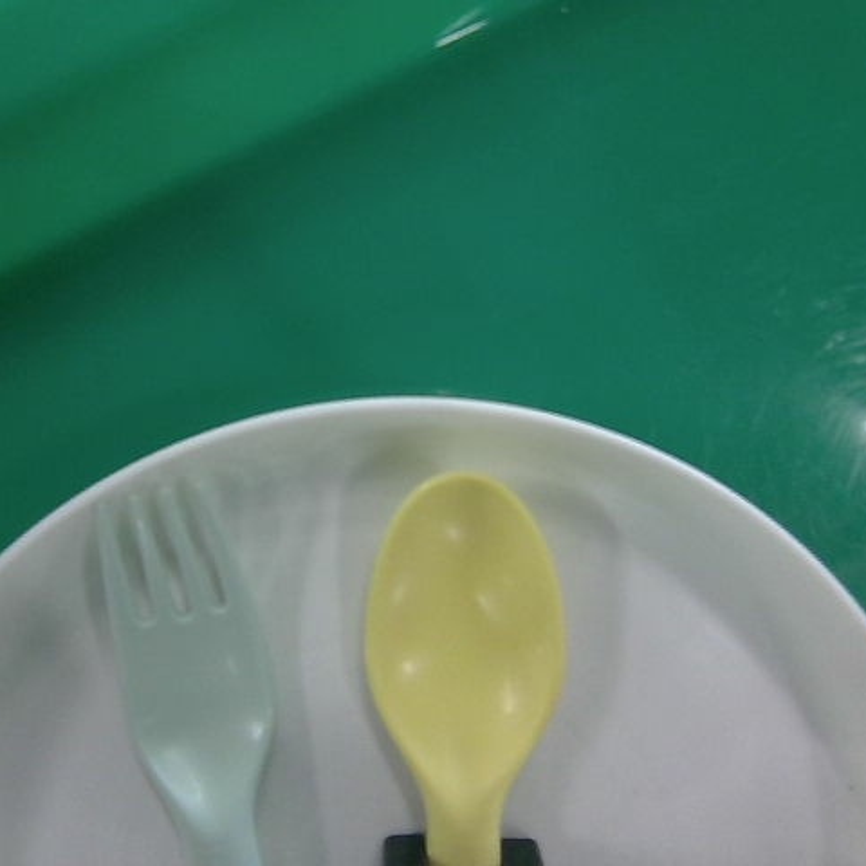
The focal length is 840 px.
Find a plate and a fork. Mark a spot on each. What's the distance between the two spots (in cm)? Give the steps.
Plate: pixel (765, 720), depth: about 15.2 cm
Fork: pixel (186, 666), depth: about 15.2 cm
Offset in the image plane: about 10.6 cm
Depth offset = 15.2 - 15.2 = 0.0 cm
Total distance = sqrt(offset in the image plane^2 + depth offset^2) = sqrt(10.6^2 + 0.0^2) = 10.6 cm
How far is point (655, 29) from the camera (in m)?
0.155
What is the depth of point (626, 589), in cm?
15.3
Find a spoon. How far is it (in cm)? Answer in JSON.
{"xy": [468, 632], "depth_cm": 14.7}
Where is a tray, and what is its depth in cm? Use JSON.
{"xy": [367, 233], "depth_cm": 15.8}
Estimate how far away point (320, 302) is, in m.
0.159
